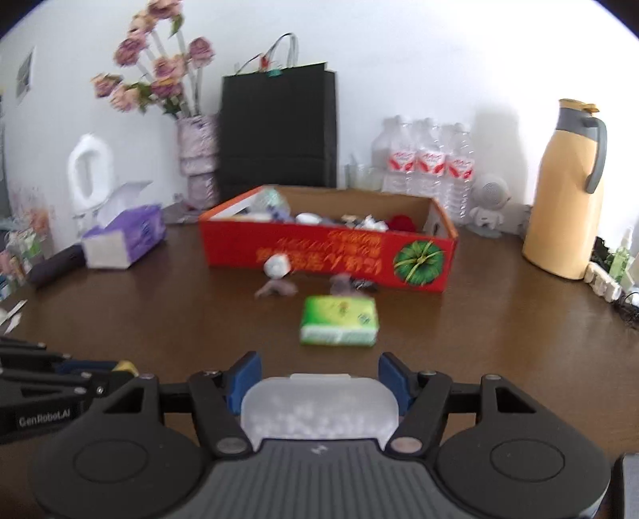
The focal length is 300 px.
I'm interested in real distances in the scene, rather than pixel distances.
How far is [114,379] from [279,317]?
176 mm

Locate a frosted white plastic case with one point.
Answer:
[320, 411]

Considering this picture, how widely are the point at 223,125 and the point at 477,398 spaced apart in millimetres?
670

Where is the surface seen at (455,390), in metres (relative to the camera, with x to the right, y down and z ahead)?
(0.043, 0.033, 0.085)

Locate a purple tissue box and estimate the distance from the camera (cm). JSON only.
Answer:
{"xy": [126, 240], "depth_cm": 37.6}

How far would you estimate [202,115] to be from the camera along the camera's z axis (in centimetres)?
56.2

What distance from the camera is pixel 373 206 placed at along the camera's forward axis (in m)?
0.53

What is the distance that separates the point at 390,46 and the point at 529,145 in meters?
0.37

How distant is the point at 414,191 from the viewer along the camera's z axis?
0.58m

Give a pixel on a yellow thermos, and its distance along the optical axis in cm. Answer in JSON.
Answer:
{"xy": [567, 200], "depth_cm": 33.8}

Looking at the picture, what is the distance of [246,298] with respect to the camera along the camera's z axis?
32.9 centimetres

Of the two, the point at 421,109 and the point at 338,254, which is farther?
the point at 421,109

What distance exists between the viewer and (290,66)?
536 millimetres

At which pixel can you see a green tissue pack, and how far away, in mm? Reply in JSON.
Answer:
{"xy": [340, 321], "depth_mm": 261}

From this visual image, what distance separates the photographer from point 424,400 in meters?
0.08

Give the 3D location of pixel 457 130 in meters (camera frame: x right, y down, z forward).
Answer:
(0.282, -0.324, 0.507)

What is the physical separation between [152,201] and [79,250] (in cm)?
50.9

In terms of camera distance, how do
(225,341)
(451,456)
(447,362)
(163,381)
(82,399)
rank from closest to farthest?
(451,456), (82,399), (163,381), (447,362), (225,341)

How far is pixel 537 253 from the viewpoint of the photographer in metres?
0.42

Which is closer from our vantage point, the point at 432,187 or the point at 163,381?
the point at 163,381

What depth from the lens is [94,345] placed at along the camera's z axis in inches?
9.58

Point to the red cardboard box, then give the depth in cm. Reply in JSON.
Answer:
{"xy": [328, 252], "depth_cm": 34.9}
